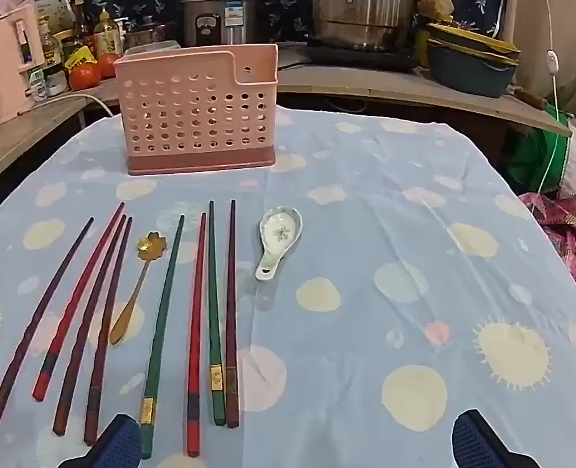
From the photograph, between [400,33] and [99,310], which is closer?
[99,310]

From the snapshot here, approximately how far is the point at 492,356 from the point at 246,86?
0.361 metres

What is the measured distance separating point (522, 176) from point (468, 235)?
0.725m

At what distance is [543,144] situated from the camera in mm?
833

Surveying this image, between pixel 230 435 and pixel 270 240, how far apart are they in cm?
18.1

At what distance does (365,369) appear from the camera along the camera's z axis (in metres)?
0.235

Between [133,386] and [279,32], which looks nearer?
[133,386]

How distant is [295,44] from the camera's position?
119.3cm

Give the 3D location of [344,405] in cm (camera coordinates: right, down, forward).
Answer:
(3.4, 10.2, 21.4)

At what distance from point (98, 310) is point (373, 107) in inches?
27.23

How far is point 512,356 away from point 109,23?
1311 millimetres

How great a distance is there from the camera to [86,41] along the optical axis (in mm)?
978

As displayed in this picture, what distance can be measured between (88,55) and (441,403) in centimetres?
120.8

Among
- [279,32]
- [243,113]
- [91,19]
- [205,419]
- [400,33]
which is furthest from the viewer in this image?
[279,32]

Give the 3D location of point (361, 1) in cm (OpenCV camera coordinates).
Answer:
(16.4, -56.2, 78.7)

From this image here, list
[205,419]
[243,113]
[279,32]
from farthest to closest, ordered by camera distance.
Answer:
[279,32] → [243,113] → [205,419]

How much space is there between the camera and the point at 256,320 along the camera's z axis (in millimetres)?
268

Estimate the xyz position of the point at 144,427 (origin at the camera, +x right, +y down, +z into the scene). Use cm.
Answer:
(-8.6, 11.0, 19.5)

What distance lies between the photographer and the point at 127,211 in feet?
1.265

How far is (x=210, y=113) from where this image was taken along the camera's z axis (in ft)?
1.389

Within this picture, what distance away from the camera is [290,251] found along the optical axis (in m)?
0.331

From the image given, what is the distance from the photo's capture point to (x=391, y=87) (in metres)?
0.751

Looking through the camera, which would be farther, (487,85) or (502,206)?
(487,85)
